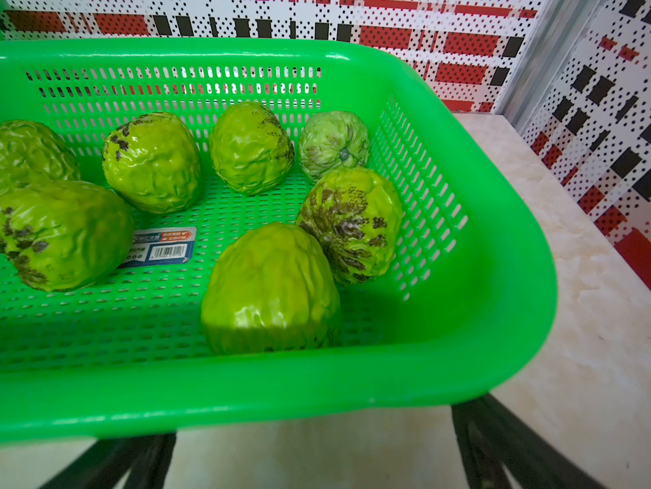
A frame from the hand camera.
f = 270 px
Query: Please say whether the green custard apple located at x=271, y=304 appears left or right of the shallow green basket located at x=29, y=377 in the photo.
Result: right
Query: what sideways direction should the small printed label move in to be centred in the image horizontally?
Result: right
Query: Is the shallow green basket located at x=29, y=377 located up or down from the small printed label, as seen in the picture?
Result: down
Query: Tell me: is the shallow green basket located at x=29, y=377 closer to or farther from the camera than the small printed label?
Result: closer
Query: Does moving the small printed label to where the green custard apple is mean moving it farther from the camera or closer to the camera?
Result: closer
